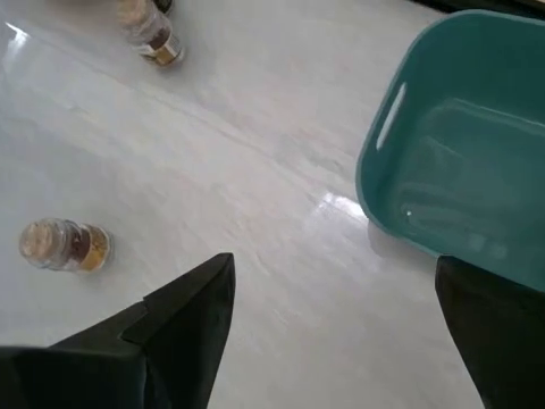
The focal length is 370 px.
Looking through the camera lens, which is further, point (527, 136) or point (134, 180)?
point (134, 180)

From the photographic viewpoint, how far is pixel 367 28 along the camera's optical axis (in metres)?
0.313

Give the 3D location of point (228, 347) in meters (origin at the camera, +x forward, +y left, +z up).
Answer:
(0.283, 0.033, -0.109)

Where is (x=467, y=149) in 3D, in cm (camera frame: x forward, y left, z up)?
(26.4, -14.7, 4.2)

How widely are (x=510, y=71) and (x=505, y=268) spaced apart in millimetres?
135

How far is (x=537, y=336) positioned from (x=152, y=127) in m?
0.347

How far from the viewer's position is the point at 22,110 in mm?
410

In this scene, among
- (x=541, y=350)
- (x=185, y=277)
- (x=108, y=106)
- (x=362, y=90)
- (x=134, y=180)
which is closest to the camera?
(x=541, y=350)

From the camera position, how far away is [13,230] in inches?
14.70

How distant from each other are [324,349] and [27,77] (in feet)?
1.378

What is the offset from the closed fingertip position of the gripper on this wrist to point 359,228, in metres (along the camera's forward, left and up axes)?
(0.166, -0.046, 0.000)

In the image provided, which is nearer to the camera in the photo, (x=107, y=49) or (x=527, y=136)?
(x=527, y=136)

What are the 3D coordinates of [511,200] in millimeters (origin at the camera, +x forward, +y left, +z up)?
(246, -171, 3)

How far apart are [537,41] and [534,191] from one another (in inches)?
3.95

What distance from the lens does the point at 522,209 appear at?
9.56 inches

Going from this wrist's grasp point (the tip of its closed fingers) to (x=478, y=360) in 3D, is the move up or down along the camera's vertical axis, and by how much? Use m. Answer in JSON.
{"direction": "down", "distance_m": 0.018}

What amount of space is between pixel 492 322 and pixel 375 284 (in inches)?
7.48

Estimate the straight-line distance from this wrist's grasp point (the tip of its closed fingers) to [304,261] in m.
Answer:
0.175

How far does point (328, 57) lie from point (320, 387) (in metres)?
0.267

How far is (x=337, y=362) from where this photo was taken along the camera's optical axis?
256mm

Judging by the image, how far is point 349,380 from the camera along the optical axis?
25.1 cm

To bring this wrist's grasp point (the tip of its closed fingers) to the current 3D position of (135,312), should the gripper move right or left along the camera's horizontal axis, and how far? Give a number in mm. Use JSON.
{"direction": "left", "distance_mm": 46}

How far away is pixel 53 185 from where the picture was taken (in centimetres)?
37.2

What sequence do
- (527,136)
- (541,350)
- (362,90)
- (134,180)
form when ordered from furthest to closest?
(134,180) → (362,90) → (527,136) → (541,350)

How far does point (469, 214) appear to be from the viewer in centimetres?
25.3

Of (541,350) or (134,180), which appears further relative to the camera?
(134,180)

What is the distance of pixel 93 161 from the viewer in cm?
36.5
